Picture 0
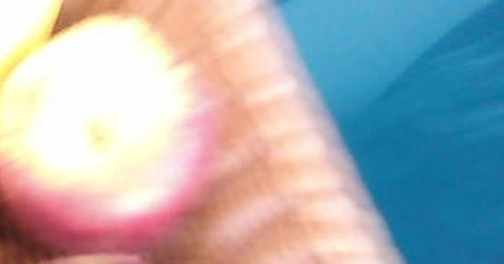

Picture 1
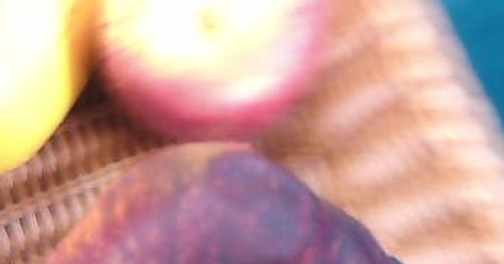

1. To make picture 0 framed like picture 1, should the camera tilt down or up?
down
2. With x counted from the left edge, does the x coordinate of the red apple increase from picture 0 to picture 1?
yes
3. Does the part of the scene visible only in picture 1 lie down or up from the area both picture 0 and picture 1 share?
down
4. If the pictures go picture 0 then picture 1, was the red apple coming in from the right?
no
